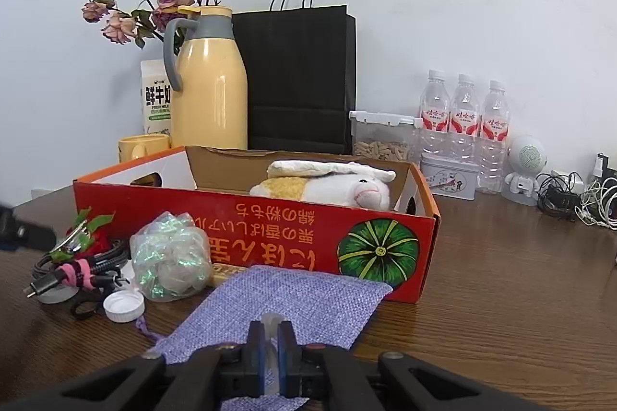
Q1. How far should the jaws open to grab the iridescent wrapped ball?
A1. The real-world width of the iridescent wrapped ball is close to 2.2 inches.

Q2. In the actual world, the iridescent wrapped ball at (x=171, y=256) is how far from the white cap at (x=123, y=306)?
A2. The 3D distance between the iridescent wrapped ball and the white cap comes to 2.0 inches.

